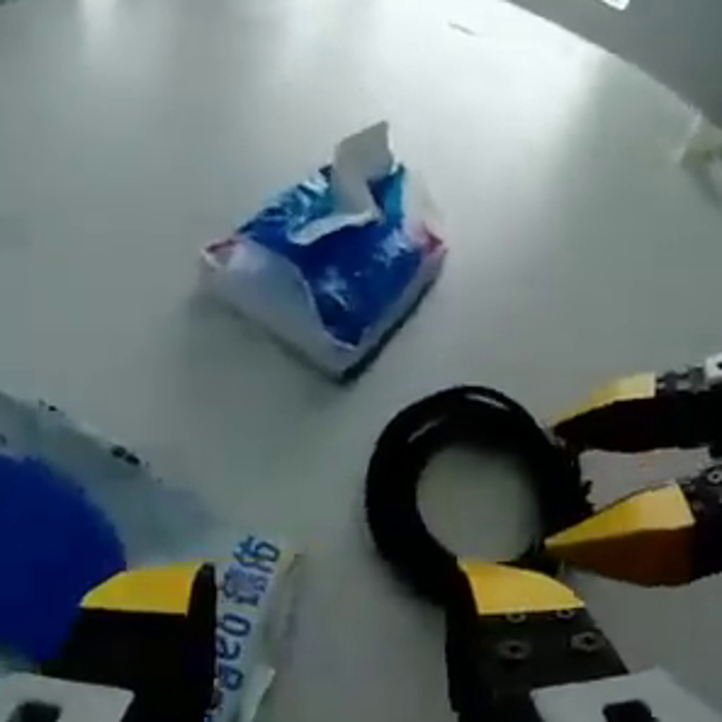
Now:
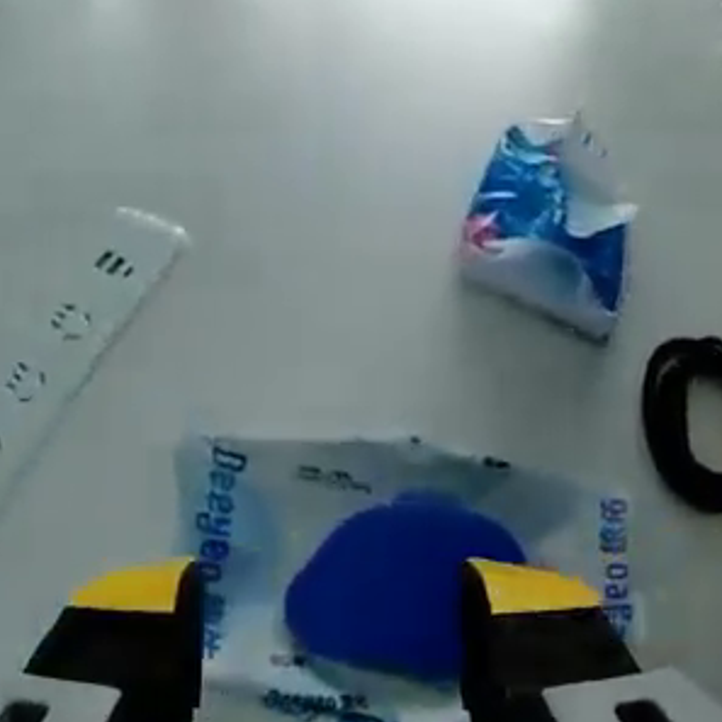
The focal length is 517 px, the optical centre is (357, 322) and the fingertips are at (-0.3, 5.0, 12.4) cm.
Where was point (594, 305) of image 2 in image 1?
[321, 330]
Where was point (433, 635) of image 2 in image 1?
[16, 607]
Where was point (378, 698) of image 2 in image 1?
out of view
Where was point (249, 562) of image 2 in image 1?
out of view
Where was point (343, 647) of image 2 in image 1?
out of view
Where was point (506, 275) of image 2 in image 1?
[229, 285]
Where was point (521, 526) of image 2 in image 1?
[132, 529]
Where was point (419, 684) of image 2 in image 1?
out of view
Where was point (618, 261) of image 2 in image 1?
[367, 291]
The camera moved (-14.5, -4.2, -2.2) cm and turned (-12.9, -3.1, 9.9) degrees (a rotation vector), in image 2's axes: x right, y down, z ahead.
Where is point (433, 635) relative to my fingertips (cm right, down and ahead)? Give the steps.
Same point in image 1: (16, 607)
Lens distortion: too large to triangulate
Depth ≈ 19.5 cm
Right of the camera ≈ 3.4 cm
Down from the camera ≈ 13.7 cm
Offset = (right, down, depth) - fingertips = (3.4, 13.7, 19.5) - (-0.3, 5.0, 12.4) = (3.7, 8.7, 7.1) cm
Would the fingertips close on that exact spot? no
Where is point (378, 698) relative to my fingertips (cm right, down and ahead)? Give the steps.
Same point in image 1: out of view, so can't triangulate
Depth ≈ 18.3 cm
Right of the camera ≈ 0.9 cm
Down from the camera ≈ 16.6 cm
Offset = (right, down, depth) - fingertips = (0.9, 16.6, 18.3) - (-0.3, 5.0, 12.4) = (1.2, 11.6, 5.9) cm
Would the fingertips close on that exact spot? no
